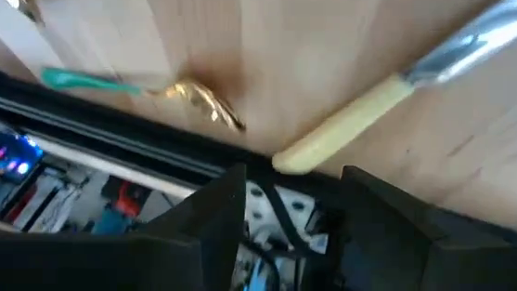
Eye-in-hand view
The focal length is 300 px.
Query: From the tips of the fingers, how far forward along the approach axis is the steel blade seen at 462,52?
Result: Roughly 1.8 centimeters.
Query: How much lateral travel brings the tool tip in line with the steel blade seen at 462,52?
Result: 6.3 centimeters to the right.
